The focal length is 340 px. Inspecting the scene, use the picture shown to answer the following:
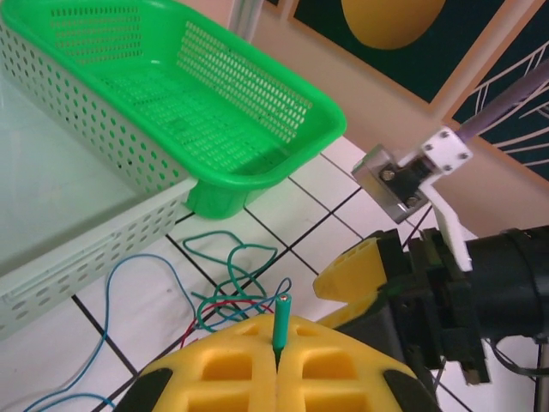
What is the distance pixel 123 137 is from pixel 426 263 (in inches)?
11.53

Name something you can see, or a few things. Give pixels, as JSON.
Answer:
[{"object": "green cable", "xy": [282, 317]}]

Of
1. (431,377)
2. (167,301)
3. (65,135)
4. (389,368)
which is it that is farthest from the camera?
(65,135)

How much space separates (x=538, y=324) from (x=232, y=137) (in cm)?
40.7

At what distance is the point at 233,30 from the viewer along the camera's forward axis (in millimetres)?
713

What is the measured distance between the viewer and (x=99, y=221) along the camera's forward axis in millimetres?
327

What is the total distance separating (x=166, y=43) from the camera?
1.777 ft

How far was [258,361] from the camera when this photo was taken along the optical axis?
0.067 metres

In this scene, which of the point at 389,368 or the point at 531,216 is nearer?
the point at 389,368

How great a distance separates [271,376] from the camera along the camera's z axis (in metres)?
0.062

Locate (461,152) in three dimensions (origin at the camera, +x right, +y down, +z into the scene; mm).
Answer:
(90, -26, 160)

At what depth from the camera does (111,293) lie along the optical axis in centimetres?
28.7

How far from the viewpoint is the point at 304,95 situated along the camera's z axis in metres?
0.470

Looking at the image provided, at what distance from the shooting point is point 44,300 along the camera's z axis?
244mm

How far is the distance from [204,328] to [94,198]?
0.570 ft

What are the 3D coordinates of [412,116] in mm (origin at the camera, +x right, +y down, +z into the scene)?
(243, -160, 588)

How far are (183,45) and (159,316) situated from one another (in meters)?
0.435

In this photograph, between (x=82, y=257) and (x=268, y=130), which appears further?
(x=268, y=130)
